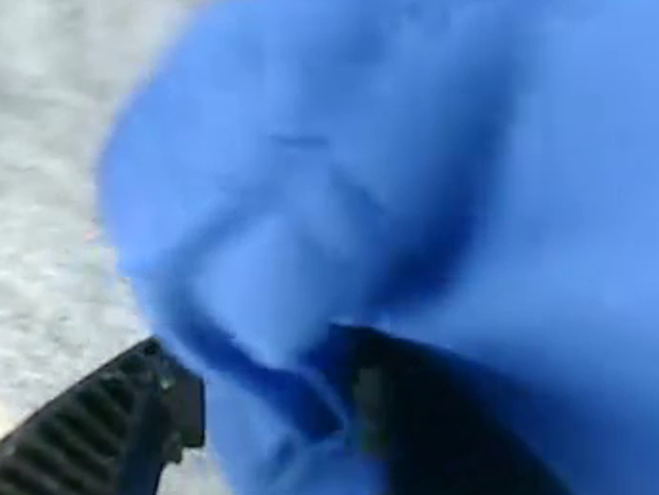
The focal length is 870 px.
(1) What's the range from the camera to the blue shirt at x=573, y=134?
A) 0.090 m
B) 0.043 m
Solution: A
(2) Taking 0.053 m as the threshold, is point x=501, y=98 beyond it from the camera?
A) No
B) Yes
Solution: B
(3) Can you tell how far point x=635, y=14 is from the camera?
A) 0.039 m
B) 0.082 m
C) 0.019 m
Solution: B
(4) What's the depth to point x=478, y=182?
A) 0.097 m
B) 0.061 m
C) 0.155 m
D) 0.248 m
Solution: A
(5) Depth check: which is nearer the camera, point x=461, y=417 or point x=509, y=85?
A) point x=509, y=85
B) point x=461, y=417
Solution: A
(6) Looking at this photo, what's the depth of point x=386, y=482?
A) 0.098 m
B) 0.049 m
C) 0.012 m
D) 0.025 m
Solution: A
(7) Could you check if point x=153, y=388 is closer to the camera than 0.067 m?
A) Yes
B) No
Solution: B
